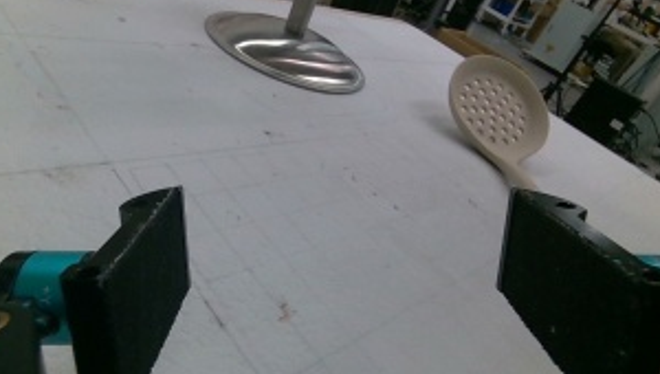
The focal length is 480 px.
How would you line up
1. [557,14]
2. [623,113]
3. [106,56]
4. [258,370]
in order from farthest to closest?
[557,14] > [623,113] > [106,56] > [258,370]

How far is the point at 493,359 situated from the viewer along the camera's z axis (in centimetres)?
21.7

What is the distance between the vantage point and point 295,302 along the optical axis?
0.193 metres

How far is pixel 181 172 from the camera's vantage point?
230mm

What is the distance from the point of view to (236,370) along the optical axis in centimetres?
15.7

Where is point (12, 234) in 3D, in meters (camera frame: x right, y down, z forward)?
(-0.113, 0.017, 0.161)

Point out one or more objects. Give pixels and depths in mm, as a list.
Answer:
- perforated spoon [498,108]: 441 mm

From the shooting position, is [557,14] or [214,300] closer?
[214,300]

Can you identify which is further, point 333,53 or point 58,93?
point 333,53

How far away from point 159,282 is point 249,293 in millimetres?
110

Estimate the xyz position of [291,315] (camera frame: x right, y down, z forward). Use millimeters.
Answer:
(-15, 51, 187)

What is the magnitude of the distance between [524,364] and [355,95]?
10.25 inches

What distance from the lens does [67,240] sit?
169 millimetres

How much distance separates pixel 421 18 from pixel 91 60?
12.135 feet

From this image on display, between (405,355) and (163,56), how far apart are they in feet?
0.821

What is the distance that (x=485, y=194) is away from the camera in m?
0.360

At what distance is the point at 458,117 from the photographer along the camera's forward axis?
0.422m

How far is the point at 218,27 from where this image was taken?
0.401 meters
